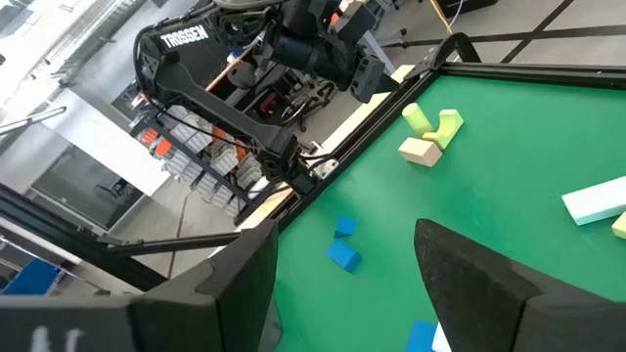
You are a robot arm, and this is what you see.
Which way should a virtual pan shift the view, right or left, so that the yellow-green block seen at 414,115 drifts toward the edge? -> left
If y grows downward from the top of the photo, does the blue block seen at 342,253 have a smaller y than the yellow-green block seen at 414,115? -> no
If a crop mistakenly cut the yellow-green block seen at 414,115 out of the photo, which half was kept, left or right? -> left
